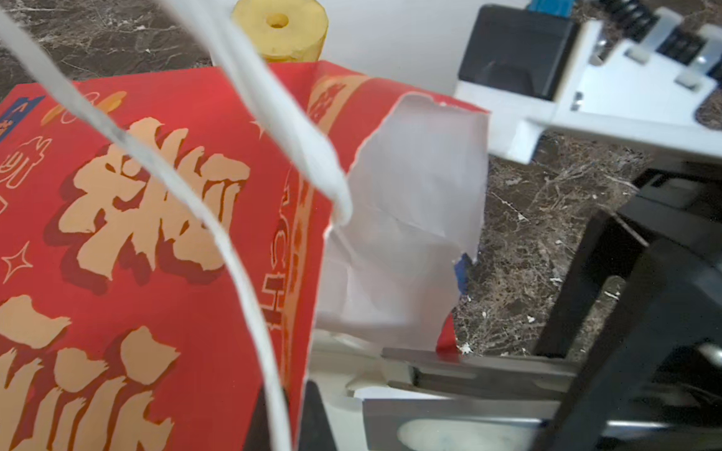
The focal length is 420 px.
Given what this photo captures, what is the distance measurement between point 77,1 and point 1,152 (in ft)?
0.923

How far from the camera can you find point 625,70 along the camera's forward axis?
147 millimetres

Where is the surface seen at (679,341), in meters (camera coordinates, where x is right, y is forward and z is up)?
(0.078, 0.125, -0.026)

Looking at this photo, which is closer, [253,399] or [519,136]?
[253,399]

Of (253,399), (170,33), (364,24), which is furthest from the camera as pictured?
(364,24)

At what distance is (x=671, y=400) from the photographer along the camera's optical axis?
6.14 inches

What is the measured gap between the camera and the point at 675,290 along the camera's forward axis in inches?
4.73

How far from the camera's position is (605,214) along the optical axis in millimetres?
184

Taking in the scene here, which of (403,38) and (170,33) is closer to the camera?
(170,33)

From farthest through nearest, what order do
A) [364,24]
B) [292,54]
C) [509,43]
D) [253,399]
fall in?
[364,24]
[292,54]
[509,43]
[253,399]

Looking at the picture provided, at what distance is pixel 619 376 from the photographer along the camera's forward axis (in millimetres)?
135

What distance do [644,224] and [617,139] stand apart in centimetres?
2.7

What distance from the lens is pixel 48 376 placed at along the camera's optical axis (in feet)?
0.417

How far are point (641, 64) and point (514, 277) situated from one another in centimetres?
21.9

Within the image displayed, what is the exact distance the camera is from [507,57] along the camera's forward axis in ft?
0.466

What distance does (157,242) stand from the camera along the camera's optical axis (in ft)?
0.473

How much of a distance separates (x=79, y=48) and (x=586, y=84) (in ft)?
1.373

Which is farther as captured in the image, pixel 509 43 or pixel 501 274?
pixel 501 274

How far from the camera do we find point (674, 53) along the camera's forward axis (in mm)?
145

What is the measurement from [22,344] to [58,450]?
0.040 metres

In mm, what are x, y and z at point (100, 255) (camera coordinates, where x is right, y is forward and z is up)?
(-98, 146, -11)

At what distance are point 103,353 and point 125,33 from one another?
362 millimetres

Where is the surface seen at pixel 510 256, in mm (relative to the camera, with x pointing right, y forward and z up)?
(112, 355, -20)
